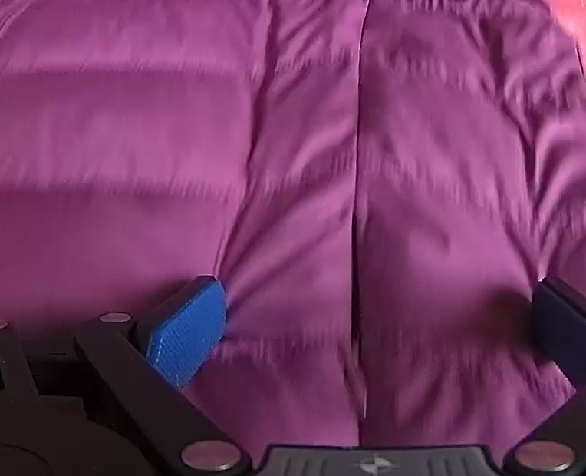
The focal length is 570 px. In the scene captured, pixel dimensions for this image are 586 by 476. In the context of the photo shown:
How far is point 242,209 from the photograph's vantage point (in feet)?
0.553

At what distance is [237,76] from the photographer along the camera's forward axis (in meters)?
0.206

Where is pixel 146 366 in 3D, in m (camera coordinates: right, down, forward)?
(-0.023, 0.020, 0.084)

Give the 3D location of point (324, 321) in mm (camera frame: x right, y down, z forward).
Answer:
(8, 22, 148)

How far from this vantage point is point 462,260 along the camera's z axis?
152mm

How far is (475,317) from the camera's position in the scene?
14.4 cm

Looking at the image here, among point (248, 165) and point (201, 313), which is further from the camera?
point (248, 165)

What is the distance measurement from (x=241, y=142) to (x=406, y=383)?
9.3cm

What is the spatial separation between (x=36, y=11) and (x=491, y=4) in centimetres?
21.3

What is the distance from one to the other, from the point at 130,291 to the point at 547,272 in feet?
0.382

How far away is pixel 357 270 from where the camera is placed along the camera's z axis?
0.511 feet

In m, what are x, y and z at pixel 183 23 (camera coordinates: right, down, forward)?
(-0.048, -0.088, 0.226)

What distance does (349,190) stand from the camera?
169mm

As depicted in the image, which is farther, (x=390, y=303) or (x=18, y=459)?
(x=390, y=303)

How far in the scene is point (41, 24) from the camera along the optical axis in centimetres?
22.8

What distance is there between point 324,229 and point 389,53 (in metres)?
0.091

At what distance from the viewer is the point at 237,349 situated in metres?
0.145

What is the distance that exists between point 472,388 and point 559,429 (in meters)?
0.075

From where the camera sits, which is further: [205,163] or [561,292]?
[205,163]

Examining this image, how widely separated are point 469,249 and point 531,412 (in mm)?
49

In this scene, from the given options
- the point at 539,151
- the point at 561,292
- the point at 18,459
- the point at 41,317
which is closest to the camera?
the point at 18,459

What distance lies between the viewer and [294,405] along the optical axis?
136 mm

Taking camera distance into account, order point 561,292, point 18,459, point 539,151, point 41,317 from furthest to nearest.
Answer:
point 539,151 > point 41,317 > point 561,292 > point 18,459
